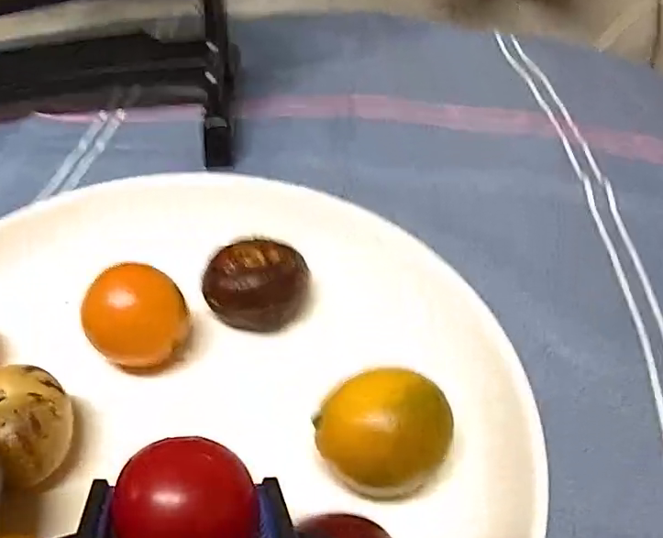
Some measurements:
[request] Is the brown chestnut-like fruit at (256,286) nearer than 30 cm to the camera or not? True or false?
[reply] True.
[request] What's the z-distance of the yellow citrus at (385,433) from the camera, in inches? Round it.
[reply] 6 in.
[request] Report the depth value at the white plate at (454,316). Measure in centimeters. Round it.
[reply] 19 cm.
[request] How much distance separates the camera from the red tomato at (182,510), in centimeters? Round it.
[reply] 9 cm.
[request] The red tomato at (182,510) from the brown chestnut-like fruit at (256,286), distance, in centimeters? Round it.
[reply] 12 cm.
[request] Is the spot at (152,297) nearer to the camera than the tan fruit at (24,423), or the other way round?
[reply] The tan fruit at (24,423).
